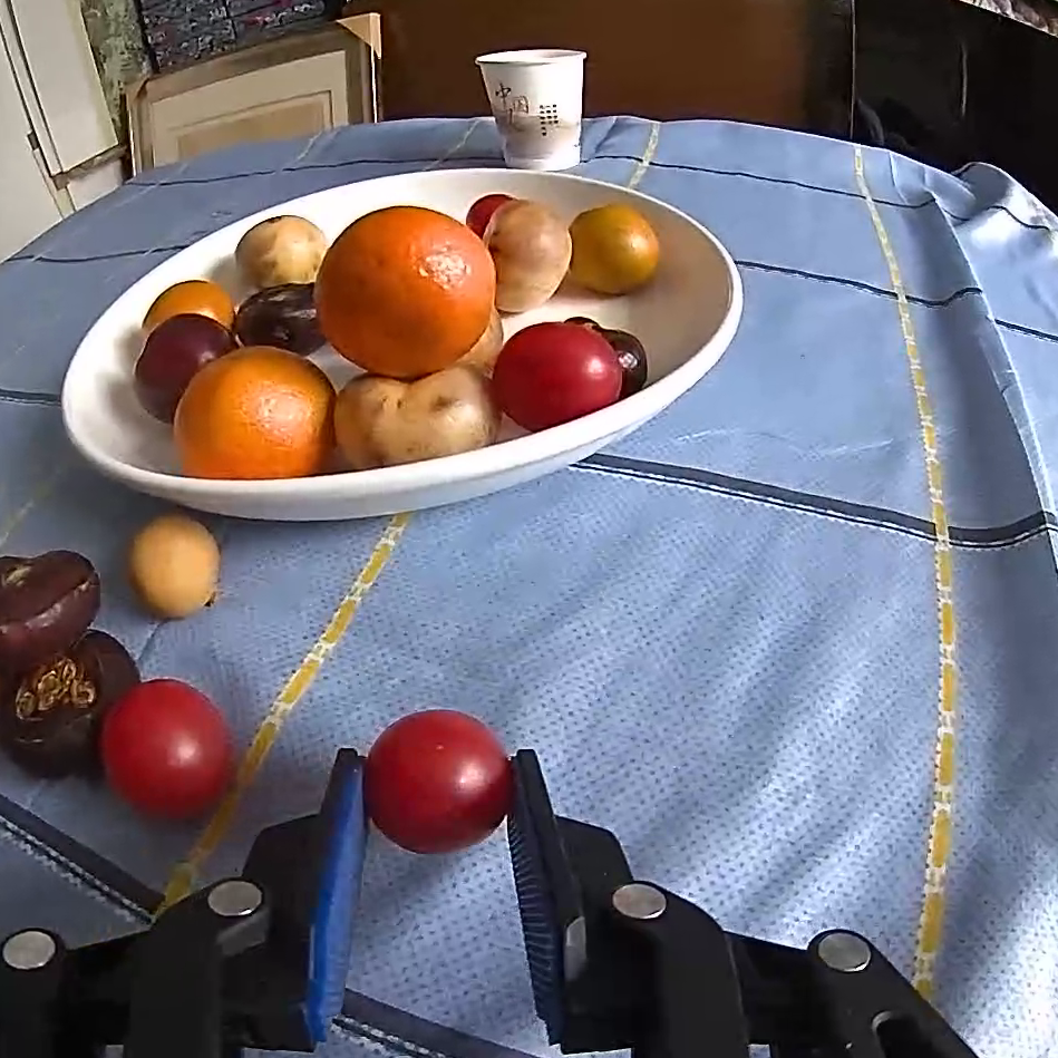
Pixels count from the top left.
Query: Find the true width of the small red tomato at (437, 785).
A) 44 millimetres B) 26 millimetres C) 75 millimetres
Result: B)
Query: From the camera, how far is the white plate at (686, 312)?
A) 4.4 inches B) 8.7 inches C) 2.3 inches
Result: B)
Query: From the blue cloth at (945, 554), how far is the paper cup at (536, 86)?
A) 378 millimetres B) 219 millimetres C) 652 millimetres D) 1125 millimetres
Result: A)
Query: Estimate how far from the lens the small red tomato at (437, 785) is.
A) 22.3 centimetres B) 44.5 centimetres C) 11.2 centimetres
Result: C)
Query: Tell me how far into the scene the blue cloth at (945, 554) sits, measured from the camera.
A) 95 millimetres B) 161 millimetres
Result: B)
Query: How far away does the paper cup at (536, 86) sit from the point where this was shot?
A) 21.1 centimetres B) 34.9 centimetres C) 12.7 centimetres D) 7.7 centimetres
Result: B)
